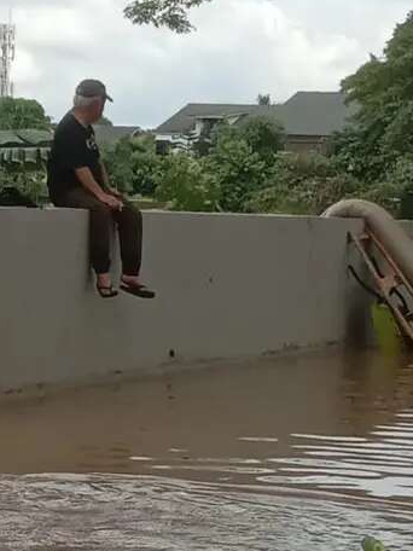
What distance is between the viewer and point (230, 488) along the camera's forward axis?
279 inches

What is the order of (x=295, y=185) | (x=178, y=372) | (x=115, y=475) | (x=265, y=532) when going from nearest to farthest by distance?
(x=265, y=532) → (x=115, y=475) → (x=178, y=372) → (x=295, y=185)

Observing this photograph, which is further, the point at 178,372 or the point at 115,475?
the point at 178,372

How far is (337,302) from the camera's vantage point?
53.3 feet

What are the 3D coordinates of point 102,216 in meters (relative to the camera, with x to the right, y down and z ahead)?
(-0.79, -0.44, 11.36)

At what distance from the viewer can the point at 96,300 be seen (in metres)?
11.6

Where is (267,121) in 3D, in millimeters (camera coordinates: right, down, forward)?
(2037, -5130, 50104)

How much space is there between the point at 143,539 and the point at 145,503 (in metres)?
0.78

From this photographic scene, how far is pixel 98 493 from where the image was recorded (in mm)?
6784

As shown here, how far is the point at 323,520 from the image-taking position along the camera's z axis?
20.7 feet

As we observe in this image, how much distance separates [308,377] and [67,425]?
409 cm

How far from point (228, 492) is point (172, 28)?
13.1 metres

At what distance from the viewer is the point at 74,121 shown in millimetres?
11151

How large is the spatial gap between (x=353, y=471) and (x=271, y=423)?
198 cm

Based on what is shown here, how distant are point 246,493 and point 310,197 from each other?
32.9m

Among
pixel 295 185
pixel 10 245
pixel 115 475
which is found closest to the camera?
pixel 115 475

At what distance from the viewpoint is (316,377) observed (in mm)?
12975

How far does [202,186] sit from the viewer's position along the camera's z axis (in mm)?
30125

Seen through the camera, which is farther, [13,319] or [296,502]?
[13,319]

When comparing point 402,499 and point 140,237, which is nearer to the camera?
point 402,499

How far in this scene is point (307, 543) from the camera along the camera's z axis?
5.82 metres

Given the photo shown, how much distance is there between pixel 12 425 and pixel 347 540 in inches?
147

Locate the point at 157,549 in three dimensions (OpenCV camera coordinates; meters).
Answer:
(-0.19, 1.04, 5.61)
